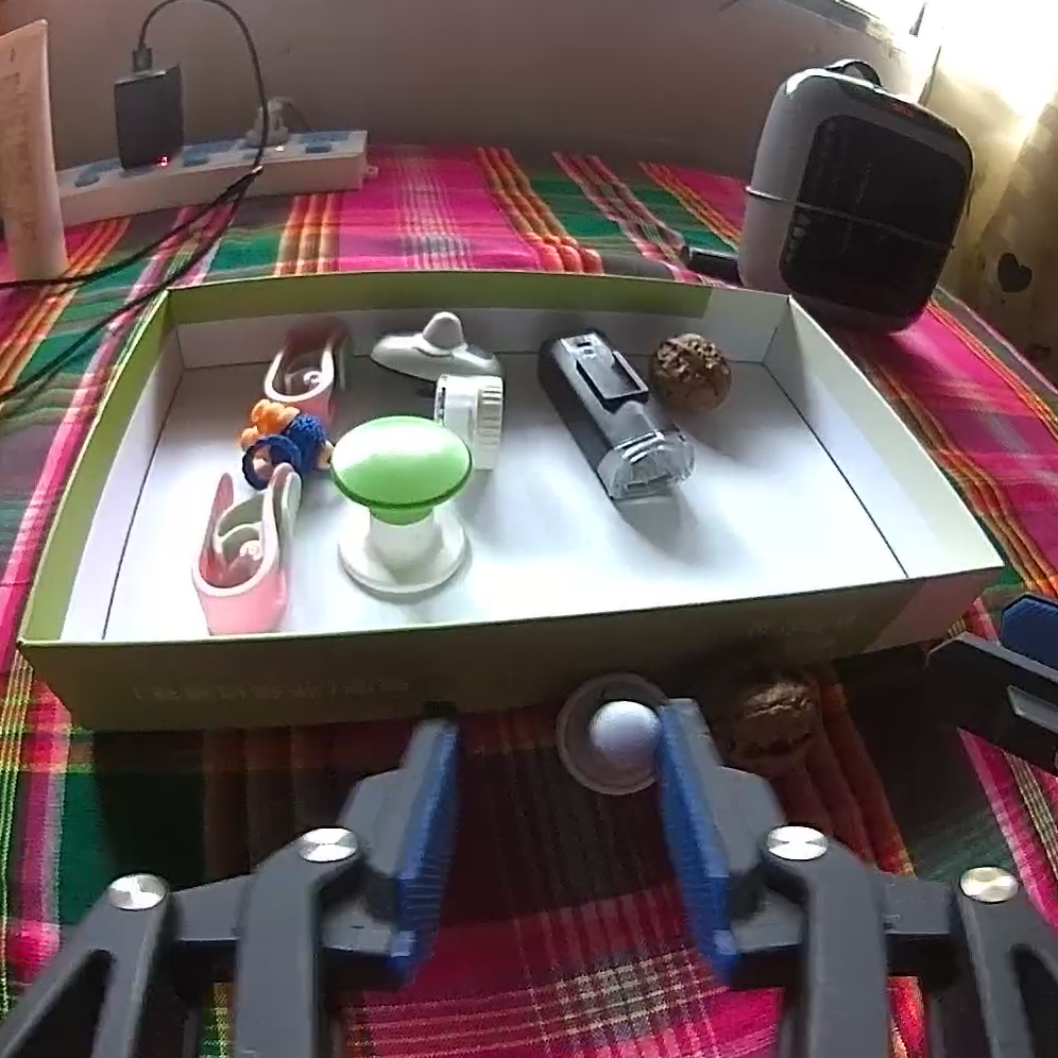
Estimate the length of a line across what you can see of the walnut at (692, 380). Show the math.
True span ≈ 2.9 cm
Endpoints: (679, 334), (702, 413)
Span in pixels = √((702 − 679)² + (413 − 334)²) = 82 px
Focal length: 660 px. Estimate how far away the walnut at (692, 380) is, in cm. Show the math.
Depth = focal length × true span ÷ span in pixels = 660 × 2.9 ÷ 82 = 23.3 cm
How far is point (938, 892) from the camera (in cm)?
6.7
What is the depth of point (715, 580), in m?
0.180
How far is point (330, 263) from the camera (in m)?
0.272
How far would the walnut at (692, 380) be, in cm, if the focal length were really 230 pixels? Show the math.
Depth = focal length × true span ÷ span in pixels = 230 × 2.9 ÷ 82 = 8.1 cm
